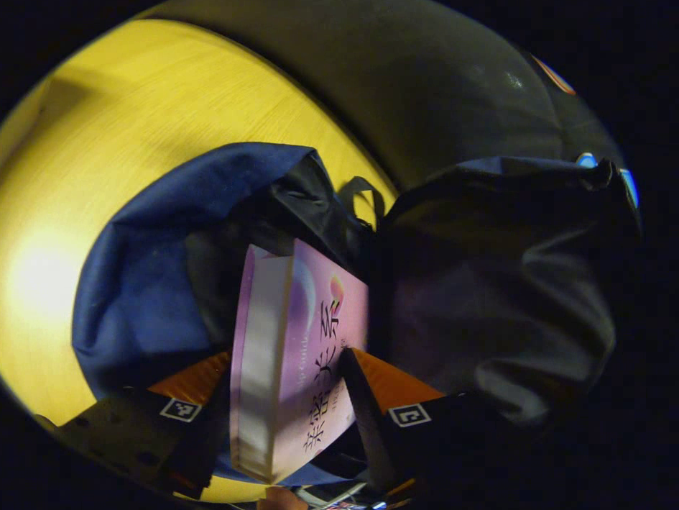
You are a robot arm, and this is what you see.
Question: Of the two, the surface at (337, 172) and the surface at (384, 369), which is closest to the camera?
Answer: The surface at (384, 369) is in front.

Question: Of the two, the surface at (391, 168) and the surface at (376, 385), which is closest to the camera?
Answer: The surface at (376, 385) is in front.

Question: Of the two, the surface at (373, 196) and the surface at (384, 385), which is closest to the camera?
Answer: The surface at (384, 385) is in front.

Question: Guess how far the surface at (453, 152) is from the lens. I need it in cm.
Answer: I'd estimate 27.2 centimetres.

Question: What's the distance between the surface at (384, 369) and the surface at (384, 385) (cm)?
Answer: Roughly 2.0 centimetres in a straight line.

